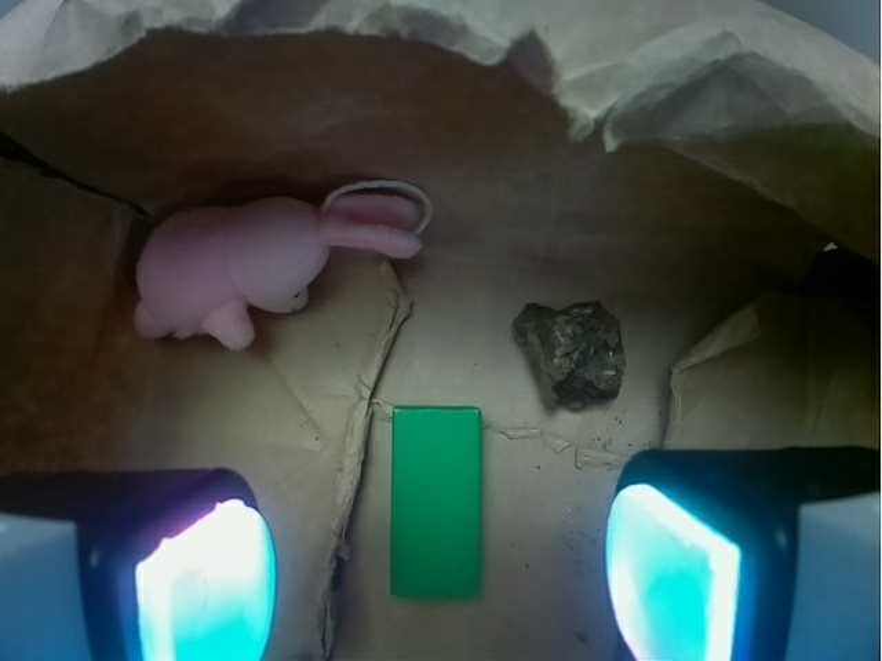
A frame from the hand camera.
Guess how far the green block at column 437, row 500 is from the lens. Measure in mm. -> I'd estimate 156 mm.
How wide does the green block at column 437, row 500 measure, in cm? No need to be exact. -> Somewhere near 3 cm.
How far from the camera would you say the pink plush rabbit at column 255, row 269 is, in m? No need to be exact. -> Around 0.14 m.
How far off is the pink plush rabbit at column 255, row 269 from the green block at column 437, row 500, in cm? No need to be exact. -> I get 10 cm.
